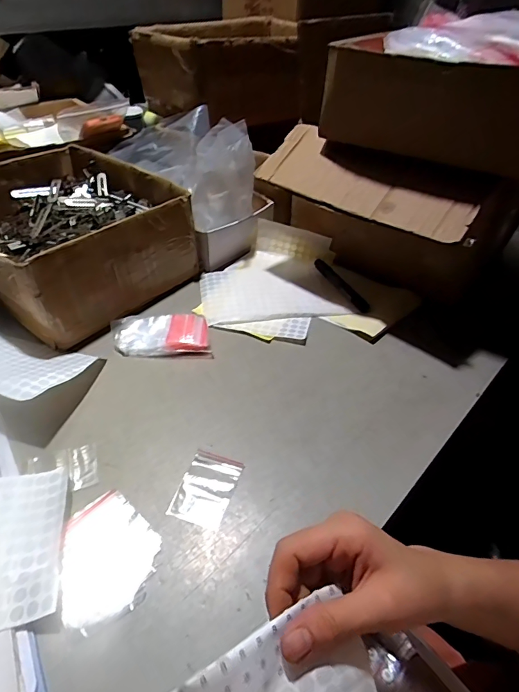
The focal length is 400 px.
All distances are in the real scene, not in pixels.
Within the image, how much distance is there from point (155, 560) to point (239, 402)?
0.174 m

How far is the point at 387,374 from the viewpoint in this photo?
0.491 m

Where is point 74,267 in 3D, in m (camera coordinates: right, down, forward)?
(-0.217, -0.092, 0.472)

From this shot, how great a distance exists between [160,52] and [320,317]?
53.8cm

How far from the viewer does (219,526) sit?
0.351 m

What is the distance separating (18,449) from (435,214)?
500 millimetres

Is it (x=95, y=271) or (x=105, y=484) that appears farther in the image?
(x=95, y=271)

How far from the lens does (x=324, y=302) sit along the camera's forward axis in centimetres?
57.9

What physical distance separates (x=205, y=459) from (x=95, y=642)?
0.161 metres

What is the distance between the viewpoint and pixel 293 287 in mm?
601

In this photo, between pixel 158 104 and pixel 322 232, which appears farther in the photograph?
pixel 158 104

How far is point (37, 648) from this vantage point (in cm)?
28.3

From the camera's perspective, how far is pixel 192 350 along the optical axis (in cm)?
49.4

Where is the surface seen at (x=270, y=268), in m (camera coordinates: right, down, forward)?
(0.017, -0.124, 0.648)

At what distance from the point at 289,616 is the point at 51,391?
34.6cm

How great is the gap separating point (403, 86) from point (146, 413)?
17.75 inches

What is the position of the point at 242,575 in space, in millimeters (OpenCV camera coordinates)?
(-14, 184, 323)

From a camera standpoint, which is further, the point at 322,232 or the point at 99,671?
the point at 322,232

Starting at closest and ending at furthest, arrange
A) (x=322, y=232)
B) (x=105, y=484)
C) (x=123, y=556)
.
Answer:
1. (x=123, y=556)
2. (x=105, y=484)
3. (x=322, y=232)

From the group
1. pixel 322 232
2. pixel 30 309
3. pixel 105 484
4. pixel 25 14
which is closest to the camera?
pixel 105 484

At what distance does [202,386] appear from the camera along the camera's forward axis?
46.3 cm

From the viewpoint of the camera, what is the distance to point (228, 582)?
0.320 meters

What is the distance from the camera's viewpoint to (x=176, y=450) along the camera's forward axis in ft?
1.324
